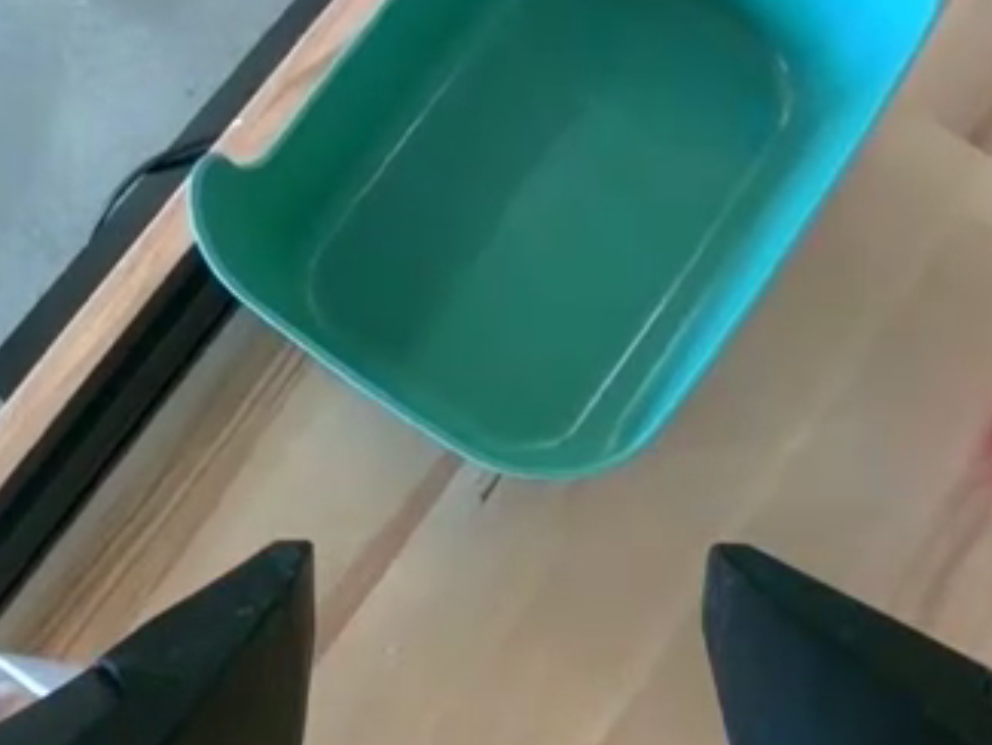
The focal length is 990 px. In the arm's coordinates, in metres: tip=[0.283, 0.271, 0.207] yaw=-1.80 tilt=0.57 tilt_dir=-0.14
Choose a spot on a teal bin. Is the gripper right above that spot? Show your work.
Teal bin: at (569, 184)
Where the gripper would land: (509, 625)
Gap right in the image ≈ 0.023 m
Gap up in the image ≈ 0.149 m
Image right, in the arm's axes = (cos(yaw), sin(yaw)) = (cos(-1.80), sin(-1.80)) = (-0.227, -0.974)
Image up, in the arm's axes = (-sin(yaw), cos(yaw)) = (0.974, -0.227)
Move = gap right × image right + gap up × image up = 0.023 × (-0.227, -0.974) + 0.149 × (0.974, -0.227) = (0.140, -0.056) m
Target = tip + move = (0.283, 0.271) + (0.140, -0.056) = (0.423, 0.215) m
Distance to move = √(0.140² + (-0.056)²) = 0.151 m
Lined up (within 0.02 m)? 0.151 ≥ 0.02, so no
